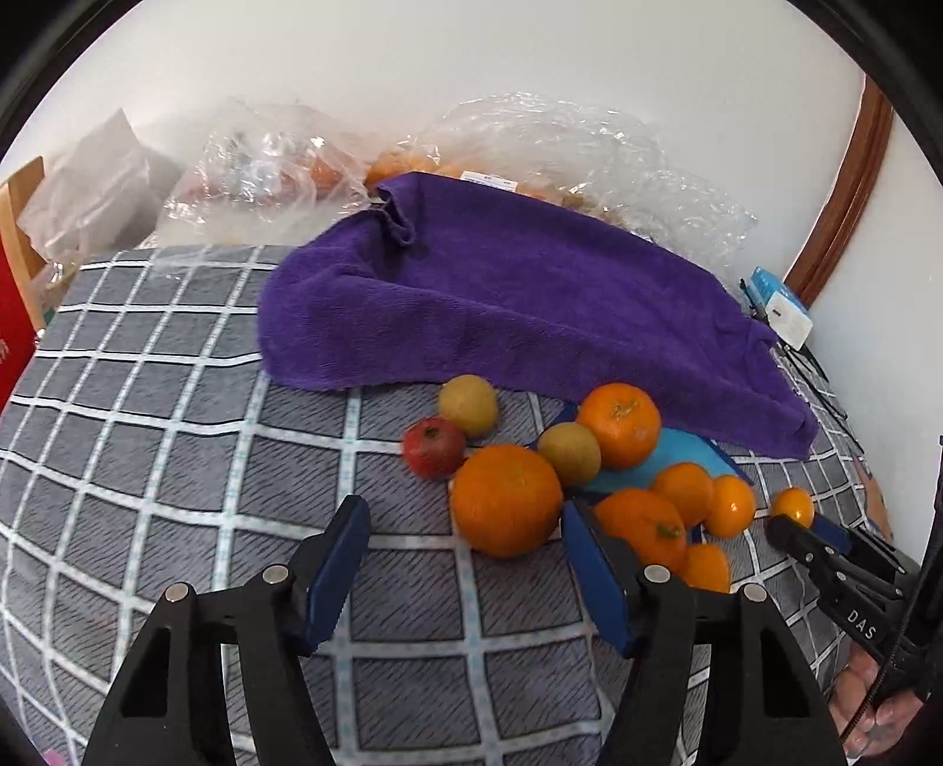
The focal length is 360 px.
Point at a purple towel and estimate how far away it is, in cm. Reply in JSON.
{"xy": [457, 277], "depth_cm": 21.9}
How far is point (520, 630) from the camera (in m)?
0.104
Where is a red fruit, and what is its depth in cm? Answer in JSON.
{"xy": [434, 442], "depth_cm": 12.7}
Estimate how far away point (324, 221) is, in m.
0.217
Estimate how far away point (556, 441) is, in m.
0.139
